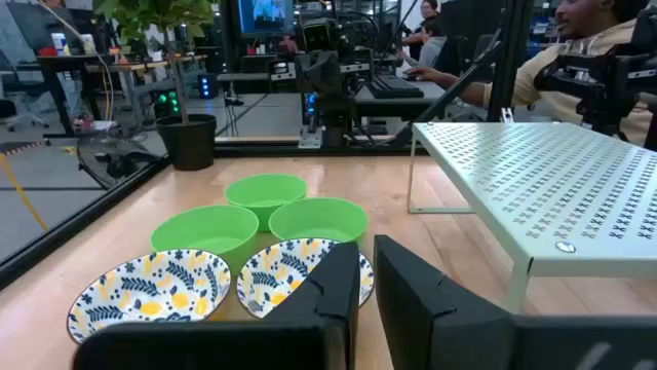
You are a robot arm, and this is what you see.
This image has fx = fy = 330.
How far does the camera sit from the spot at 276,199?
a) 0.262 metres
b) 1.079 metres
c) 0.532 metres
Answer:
c
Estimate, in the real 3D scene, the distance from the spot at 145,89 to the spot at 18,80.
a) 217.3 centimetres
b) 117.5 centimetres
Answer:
b
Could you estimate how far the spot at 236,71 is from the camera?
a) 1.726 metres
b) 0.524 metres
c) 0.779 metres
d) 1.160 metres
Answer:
d
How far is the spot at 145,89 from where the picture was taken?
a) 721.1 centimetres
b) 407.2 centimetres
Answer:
b
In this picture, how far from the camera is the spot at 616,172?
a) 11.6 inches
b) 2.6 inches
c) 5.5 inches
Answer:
a
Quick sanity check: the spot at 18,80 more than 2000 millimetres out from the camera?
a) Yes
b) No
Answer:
a
